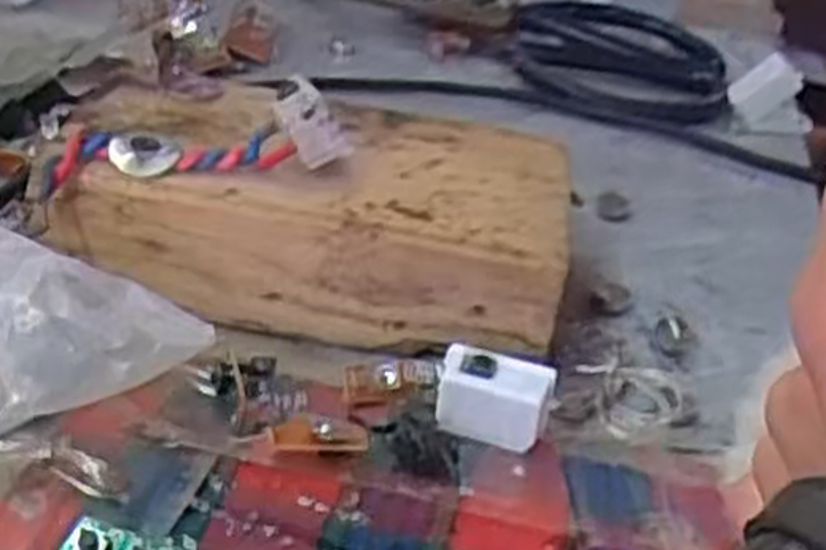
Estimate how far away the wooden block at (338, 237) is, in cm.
33.4
